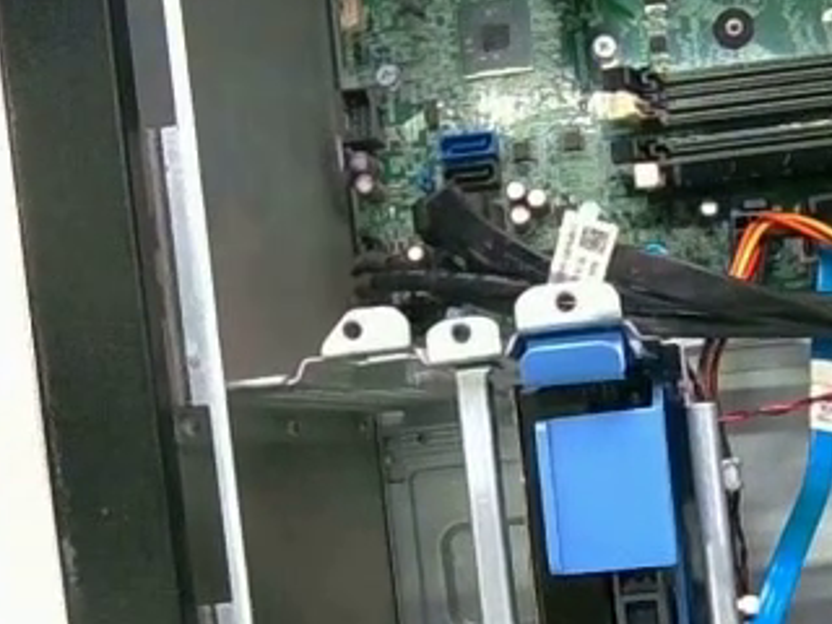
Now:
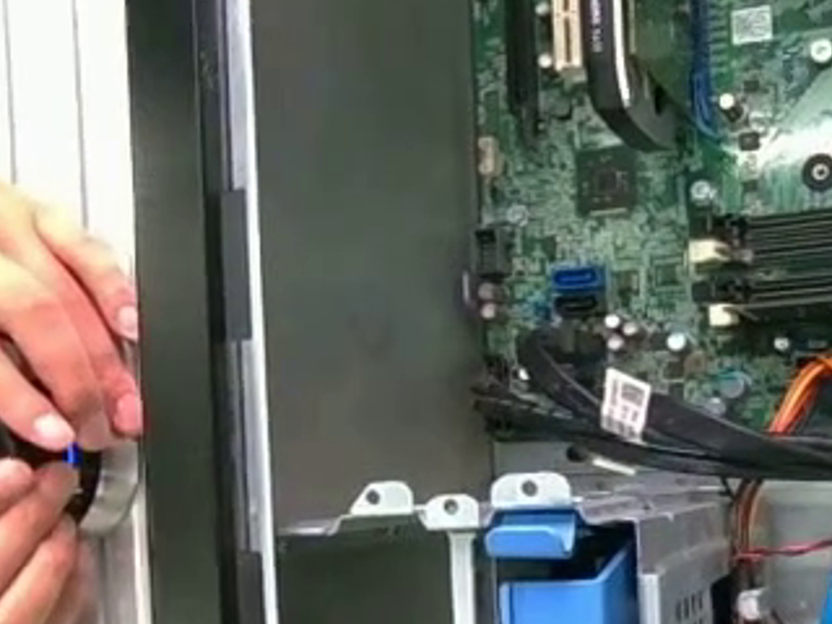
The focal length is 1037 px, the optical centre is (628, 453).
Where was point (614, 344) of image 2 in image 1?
[519, 217]
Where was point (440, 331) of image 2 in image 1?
[314, 203]
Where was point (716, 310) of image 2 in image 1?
[642, 170]
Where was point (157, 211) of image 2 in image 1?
out of view
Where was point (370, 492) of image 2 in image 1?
[348, 324]
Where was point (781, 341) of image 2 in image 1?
[708, 206]
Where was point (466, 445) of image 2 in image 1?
hidden
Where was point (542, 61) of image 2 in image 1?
out of view
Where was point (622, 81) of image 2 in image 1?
out of view
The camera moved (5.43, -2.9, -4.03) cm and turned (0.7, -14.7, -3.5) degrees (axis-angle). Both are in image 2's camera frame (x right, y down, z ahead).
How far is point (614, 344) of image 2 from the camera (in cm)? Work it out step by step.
Same point in image 1: (519, 217)
Lens distortion: small
Corrected for the turn = (519, 217) rotated by (-0.7, 14.7, 3.5) degrees = (801, 231)
Shift in x = 801 − 614 = 187 px
Pixels from centre = 801 − 628 = 173 px
Depth = (focal length × move right − pixels from centre × move ahead) / shift = (1037 × 5.43 − 173 × (-4.03)) / 187 = (5630.91 − (-697.19)) / 187 = 6328.1 / 187 = 33.8 cm
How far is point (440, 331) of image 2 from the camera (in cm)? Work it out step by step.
Same point in image 1: (314, 203)
Lens distortion: small
Corrected for the turn = (314, 203) rotated by (-0.7, 14.7, 3.5) degrees = (604, 216)
Shift in x = 604 − 440 = 164 px
Pixels from centre = 604 − 628 = -24 px
Depth = (focal length × move right − pixels from centre × move ahead) / shift = (1037 × 5.43 − (-24) × (-4.03)) / 164 = (5630.91 − 96.72) / 164 = 5534.19 / 164 = 33.7 cm
